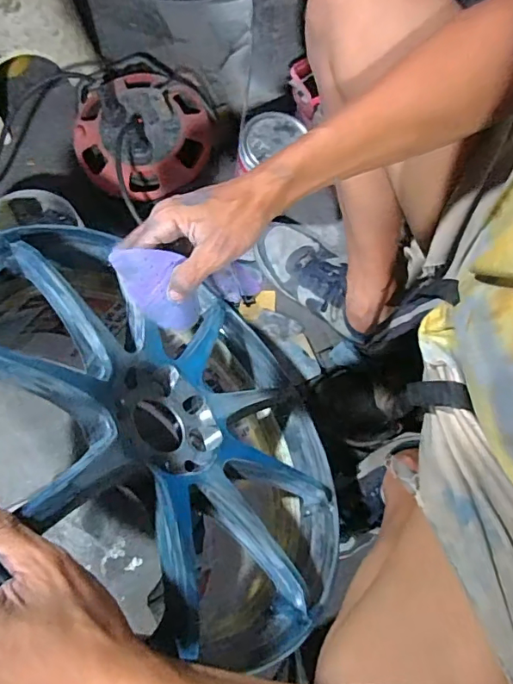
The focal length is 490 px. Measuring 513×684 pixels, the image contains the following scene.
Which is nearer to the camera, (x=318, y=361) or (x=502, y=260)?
(x=502, y=260)

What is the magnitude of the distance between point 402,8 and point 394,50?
3.3 cm

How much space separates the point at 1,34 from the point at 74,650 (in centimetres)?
73.3

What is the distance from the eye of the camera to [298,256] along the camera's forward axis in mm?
740

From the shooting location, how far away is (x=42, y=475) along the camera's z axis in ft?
2.352

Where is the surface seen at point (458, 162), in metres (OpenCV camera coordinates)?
(0.187, -0.166, 0.455)

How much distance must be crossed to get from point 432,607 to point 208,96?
0.784 m

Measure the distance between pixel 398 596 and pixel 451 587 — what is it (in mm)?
42

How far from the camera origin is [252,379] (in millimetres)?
640

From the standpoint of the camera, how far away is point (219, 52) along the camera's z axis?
85.4 cm

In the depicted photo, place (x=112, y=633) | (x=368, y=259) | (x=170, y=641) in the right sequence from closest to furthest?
1. (x=112, y=633)
2. (x=170, y=641)
3. (x=368, y=259)

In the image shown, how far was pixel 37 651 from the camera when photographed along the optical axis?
23.4cm

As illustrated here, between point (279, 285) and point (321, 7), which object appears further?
point (279, 285)

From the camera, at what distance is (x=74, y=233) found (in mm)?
505

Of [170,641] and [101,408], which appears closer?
[170,641]

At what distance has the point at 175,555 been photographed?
35.4 centimetres

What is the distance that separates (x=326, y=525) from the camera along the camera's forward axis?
52.1cm

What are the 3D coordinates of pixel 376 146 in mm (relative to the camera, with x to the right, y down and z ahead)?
(96, -156, 390)

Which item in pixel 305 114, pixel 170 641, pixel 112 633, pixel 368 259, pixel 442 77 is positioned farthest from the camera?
pixel 305 114

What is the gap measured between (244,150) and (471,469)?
50.5 cm

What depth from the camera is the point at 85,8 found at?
830 millimetres

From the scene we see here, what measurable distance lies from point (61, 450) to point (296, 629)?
48.1 centimetres

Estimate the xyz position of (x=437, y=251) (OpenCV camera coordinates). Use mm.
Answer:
(183, -91, 496)
